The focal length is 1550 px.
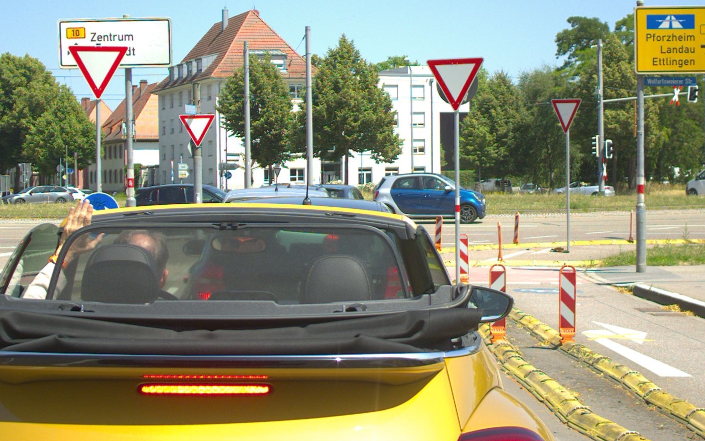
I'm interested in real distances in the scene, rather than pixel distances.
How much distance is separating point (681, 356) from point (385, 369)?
10890 mm

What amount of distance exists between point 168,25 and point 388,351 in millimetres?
22209

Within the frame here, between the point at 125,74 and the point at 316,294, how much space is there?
17.1 metres

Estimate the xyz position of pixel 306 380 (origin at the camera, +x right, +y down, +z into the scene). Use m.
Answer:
(-0.10, 0.36, 3.53)

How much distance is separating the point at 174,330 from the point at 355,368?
491mm

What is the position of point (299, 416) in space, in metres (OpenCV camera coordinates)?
(-0.12, 0.43, 3.46)

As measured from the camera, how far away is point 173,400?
3.39 meters

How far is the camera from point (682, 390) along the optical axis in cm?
1185

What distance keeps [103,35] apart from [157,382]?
22.3m

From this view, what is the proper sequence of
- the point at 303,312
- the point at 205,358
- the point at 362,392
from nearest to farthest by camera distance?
the point at 362,392
the point at 205,358
the point at 303,312

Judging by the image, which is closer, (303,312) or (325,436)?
(325,436)

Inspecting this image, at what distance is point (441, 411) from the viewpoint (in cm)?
362

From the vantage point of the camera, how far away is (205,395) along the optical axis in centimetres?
334

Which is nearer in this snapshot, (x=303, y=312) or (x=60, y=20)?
(x=303, y=312)

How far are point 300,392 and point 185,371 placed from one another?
1.30 feet

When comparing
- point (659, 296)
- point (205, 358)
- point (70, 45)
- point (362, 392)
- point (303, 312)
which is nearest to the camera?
point (362, 392)

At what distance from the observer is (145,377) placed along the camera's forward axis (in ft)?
11.6

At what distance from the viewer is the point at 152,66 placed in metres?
25.5

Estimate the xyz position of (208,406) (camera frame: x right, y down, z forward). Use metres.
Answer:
(-0.33, 0.42, 3.50)

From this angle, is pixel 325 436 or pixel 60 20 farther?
pixel 60 20

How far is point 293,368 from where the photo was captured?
11.9ft

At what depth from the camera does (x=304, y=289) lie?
4.66m

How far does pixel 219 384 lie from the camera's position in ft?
11.6
